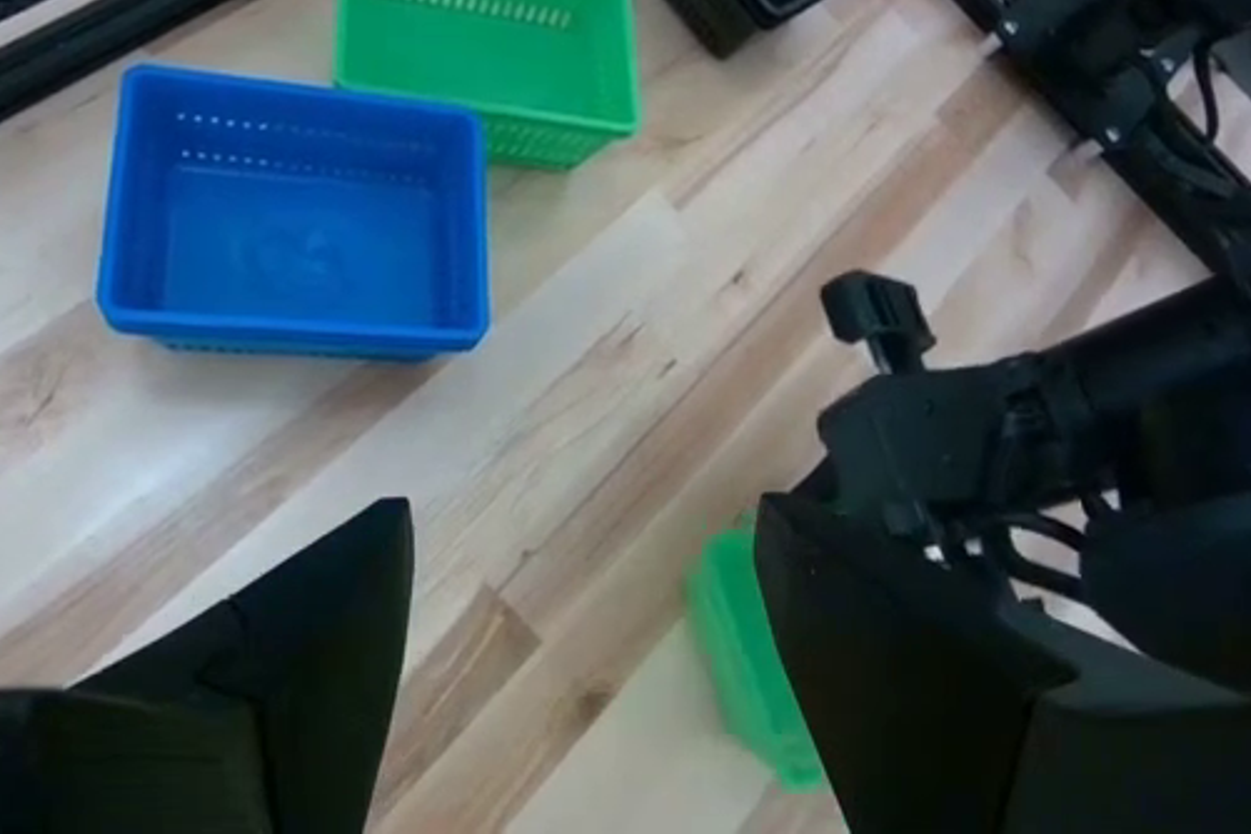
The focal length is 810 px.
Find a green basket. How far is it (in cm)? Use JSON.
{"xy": [488, 18], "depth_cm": 46.7}
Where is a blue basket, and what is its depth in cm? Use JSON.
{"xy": [293, 238], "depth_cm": 39.8}
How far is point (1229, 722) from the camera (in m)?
0.043
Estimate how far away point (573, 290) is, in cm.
45.1
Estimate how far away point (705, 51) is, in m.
0.530
